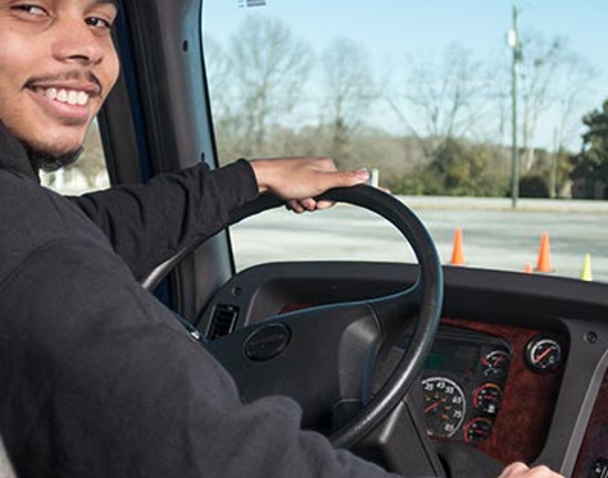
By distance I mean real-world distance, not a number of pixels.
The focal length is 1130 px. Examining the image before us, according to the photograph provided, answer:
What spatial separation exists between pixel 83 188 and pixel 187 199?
991 millimetres

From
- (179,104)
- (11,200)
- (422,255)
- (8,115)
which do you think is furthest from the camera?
(179,104)

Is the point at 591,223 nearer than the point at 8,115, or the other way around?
the point at 8,115

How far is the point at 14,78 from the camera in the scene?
63.4 inches

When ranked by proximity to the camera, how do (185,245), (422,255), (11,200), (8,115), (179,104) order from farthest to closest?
(179,104) > (185,245) > (422,255) > (8,115) > (11,200)

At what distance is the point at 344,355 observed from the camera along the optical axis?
1979mm

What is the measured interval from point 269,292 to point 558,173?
2.87 feet

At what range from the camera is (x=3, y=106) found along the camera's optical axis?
1614mm

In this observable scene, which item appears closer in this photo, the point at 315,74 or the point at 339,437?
the point at 339,437

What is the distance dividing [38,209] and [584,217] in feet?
7.63

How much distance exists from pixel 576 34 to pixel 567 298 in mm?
808

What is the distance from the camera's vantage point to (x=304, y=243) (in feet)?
10.8

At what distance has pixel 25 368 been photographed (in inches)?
43.3

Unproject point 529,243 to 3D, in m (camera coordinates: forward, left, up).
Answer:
(3.45, -0.67, -0.01)

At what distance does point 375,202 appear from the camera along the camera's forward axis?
2118 millimetres

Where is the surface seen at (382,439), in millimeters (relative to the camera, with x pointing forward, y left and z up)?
(1937, -132, -337)

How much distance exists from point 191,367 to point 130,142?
7.32 ft

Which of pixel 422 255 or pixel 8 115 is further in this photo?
pixel 422 255

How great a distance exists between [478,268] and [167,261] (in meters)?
0.79

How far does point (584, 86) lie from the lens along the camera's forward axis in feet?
9.89

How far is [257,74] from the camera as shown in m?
3.39

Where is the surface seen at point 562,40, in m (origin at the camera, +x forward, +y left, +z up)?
(3.00, -0.68, 0.52)

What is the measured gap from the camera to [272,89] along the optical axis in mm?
3399
